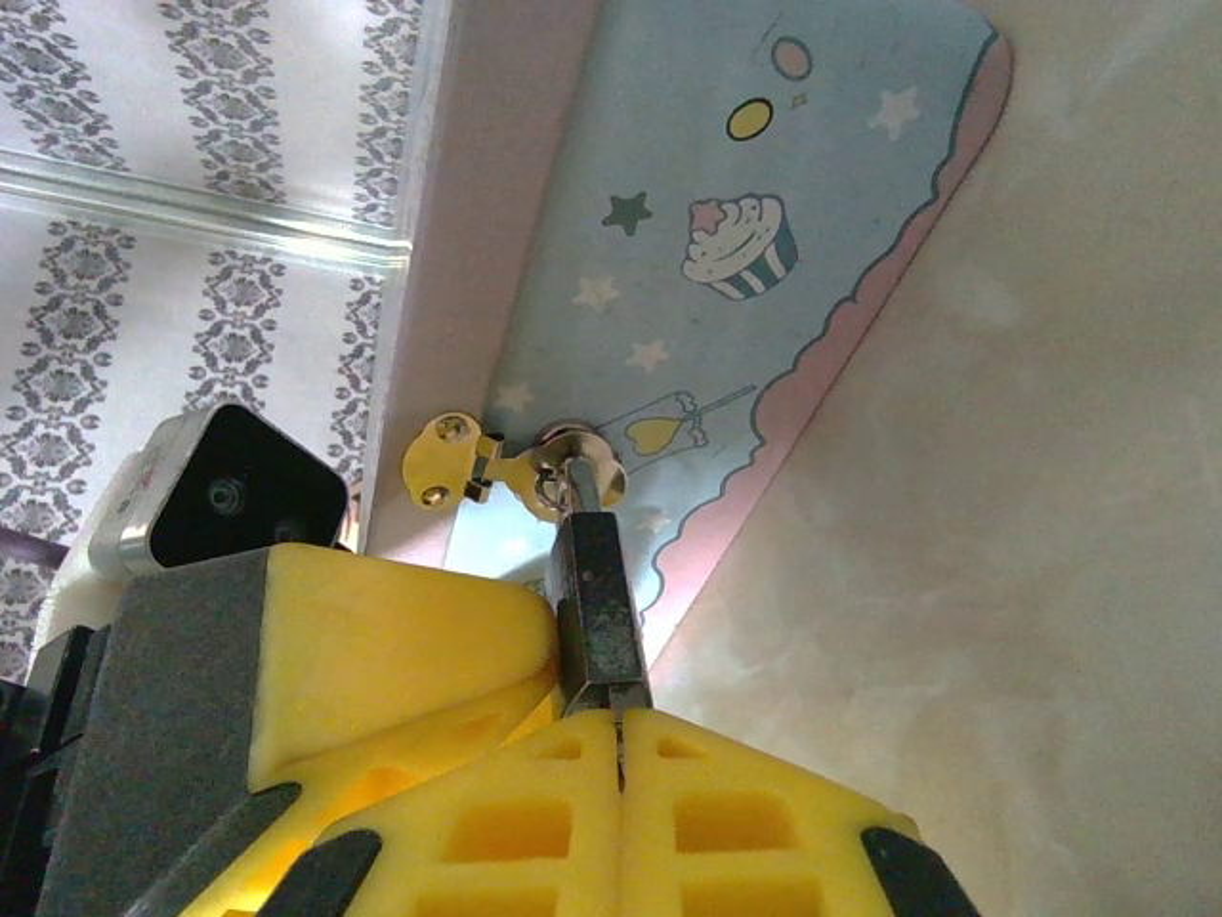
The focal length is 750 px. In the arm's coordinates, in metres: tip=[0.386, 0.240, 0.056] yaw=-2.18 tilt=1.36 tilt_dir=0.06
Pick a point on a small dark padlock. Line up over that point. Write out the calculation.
Small dark padlock: pixel (602, 600)
Going straight down, the gripper lands at: (616, 750)
Gap right in the picture ≈ -0.004 m
Gap up in the picture ≈ 0.019 m
Picture right, in the arm's axes = (cos(yaw), sin(yaw)) = (cos(-2.18), sin(-2.18)) = (-0.572, -0.820)
Picture up, in the arm's axes = (-sin(yaw), cos(yaw)) = (0.820, -0.572)
Move = gap right · picture right + gap up · picture up = -0.004 · (-0.572, -0.820) + 0.019 · (0.820, -0.572) = (0.018, -0.008) m
Goal = tip + move = (0.386, 0.240) + (0.018, -0.008) = (0.404, 0.232) m
Length of the move = √(0.018² + (-0.008)²) = 0.01970 m
Lined up before the move (within 0.02 m)? 0.01970 < 0.02, so yes
